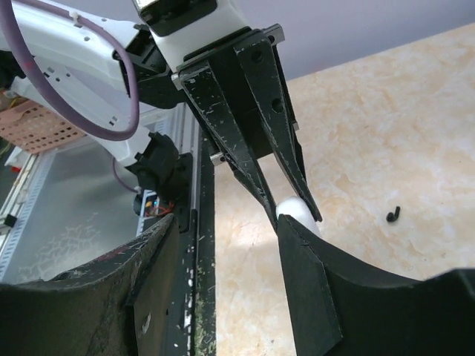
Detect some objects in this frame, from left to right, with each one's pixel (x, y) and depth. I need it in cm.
pink plastic basket: [30, 126]; 80.8 cm
small black plastic part: [391, 216]; 44.0 cm

